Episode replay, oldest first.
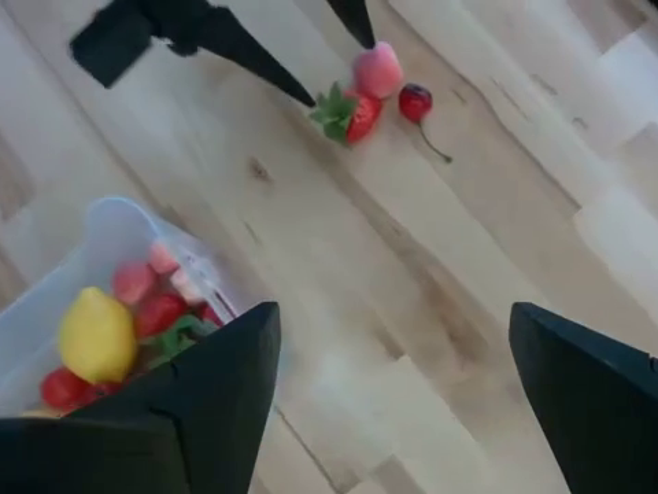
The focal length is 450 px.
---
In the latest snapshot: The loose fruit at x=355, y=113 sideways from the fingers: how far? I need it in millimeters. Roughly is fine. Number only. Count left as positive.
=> +17
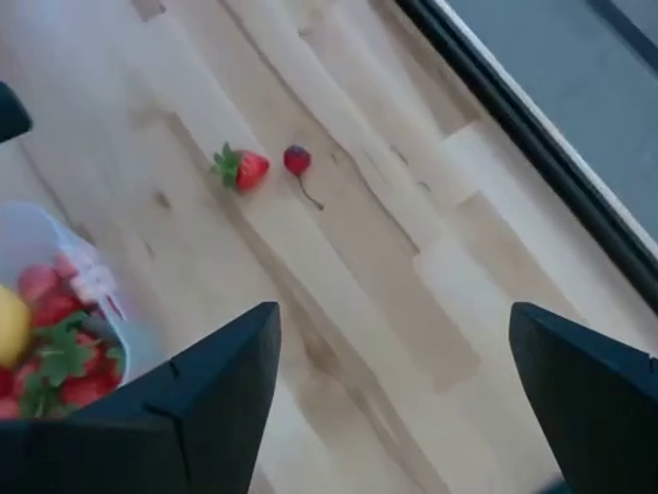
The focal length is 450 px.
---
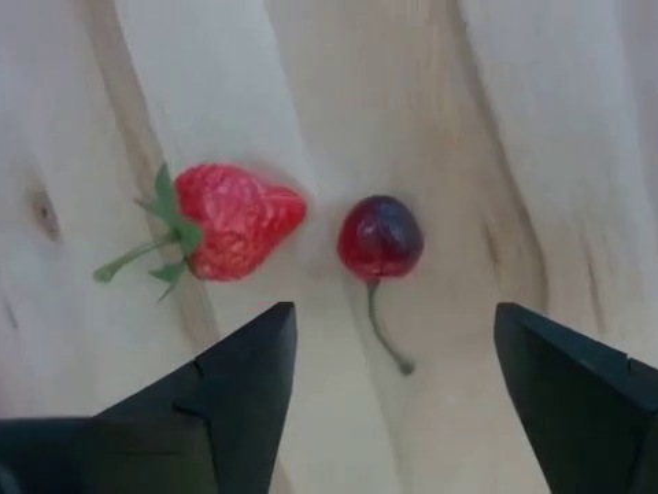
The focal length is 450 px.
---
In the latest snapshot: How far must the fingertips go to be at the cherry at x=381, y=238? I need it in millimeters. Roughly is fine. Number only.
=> 21
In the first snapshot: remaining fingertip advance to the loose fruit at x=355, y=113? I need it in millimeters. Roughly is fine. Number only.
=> 187
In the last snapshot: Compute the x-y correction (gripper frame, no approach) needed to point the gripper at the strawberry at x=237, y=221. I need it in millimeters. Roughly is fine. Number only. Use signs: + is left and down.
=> +42, -22
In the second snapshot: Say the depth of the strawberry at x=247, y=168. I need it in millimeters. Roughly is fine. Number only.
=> 342
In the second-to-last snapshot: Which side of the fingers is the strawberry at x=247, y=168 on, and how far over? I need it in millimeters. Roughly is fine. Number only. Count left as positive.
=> +101
